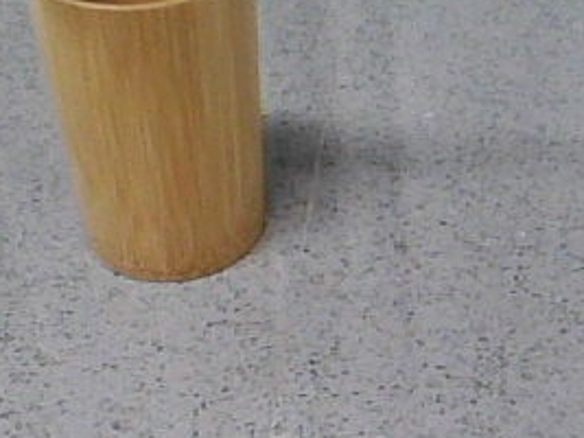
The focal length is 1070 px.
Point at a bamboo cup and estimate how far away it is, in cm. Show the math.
Pixel: (149, 53)
Edge pixels: (60, 113), (256, 68)
Apparent size = √((256 - 60)² + (113 - 68)²) = 201 px
Physical size ≈ 7.4 cm
Depth = focal length × physical size / apparent size = 1070 × 7.4 / 201 = 39.4 cm
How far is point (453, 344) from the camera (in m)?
0.41
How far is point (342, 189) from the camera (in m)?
0.48
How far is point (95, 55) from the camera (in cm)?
36.6
